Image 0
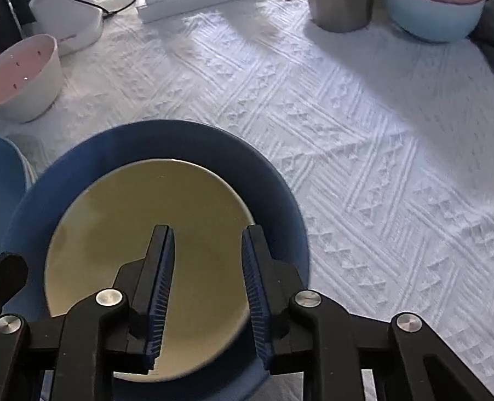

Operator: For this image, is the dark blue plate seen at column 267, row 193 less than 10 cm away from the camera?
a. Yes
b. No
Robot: b
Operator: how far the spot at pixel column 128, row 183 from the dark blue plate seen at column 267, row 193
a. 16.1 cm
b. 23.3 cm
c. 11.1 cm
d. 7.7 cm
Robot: d
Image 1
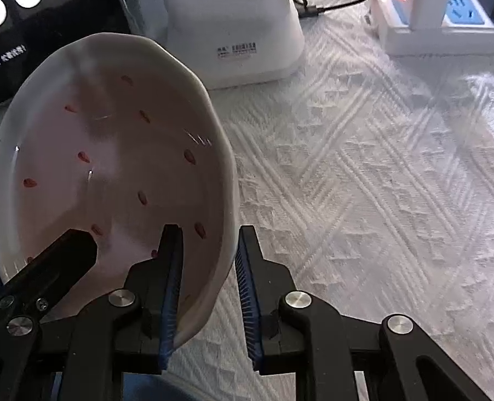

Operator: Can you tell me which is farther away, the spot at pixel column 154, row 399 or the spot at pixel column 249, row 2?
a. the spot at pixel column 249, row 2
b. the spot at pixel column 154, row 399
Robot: a
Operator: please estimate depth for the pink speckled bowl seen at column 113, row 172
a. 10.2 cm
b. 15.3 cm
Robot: b
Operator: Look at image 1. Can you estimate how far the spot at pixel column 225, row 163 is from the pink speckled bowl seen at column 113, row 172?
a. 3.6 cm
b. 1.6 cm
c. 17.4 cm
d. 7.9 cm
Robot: d
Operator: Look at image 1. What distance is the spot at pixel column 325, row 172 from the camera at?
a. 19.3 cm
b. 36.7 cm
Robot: a
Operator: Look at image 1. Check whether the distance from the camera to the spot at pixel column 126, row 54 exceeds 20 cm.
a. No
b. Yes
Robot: a
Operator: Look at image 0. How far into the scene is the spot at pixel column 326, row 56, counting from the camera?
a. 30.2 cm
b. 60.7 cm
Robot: a
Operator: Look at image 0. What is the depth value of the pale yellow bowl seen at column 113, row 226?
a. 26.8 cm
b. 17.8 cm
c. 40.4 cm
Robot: b
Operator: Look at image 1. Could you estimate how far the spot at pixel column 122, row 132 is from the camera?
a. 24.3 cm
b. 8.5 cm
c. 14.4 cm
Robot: c
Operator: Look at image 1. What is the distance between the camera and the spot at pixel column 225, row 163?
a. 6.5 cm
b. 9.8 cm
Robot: b
